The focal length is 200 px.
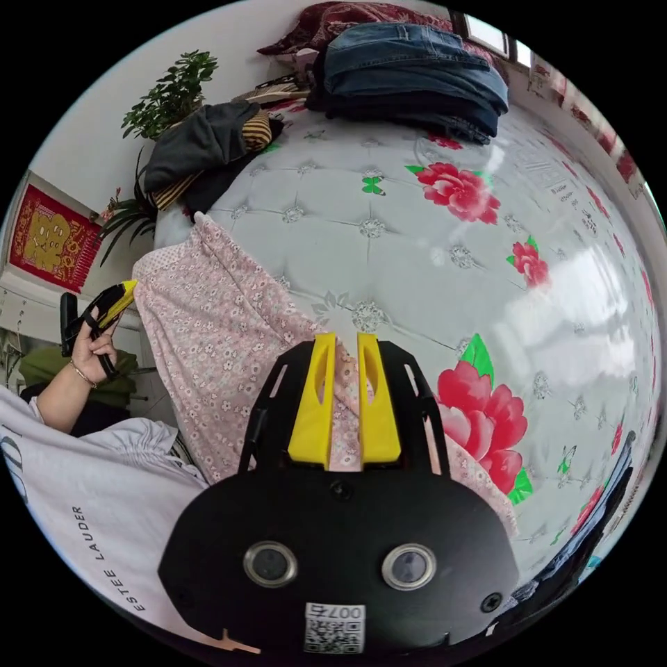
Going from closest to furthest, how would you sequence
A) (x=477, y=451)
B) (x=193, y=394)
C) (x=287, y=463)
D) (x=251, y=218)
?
(x=287, y=463) → (x=477, y=451) → (x=193, y=394) → (x=251, y=218)

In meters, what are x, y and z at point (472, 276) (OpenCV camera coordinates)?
(0.157, -0.070, 0.180)

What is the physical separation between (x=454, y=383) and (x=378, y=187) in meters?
0.266

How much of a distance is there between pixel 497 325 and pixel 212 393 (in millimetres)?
327

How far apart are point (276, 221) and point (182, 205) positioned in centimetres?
30.8

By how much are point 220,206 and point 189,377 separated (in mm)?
301

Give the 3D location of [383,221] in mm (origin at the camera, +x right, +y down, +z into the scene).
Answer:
(64, -143, 209)

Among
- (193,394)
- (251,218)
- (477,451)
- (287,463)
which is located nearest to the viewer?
(287,463)

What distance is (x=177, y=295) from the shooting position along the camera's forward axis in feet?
0.763

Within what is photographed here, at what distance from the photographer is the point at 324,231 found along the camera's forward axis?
0.726ft

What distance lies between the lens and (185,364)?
206mm

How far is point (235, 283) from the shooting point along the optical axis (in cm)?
22.6

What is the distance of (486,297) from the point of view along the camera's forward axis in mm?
173

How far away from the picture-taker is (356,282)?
20.3 centimetres

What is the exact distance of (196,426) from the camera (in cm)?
19.4

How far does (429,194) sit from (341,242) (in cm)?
14.9

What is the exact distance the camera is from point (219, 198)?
0.926 ft

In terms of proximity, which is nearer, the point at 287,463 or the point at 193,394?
the point at 287,463

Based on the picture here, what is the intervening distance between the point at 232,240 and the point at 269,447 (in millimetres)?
273

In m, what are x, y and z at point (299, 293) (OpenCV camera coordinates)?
(-0.036, -0.052, 0.213)

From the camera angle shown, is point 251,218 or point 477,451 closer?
point 477,451

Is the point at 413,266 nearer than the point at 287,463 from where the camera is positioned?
No

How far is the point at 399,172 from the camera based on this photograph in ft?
0.719
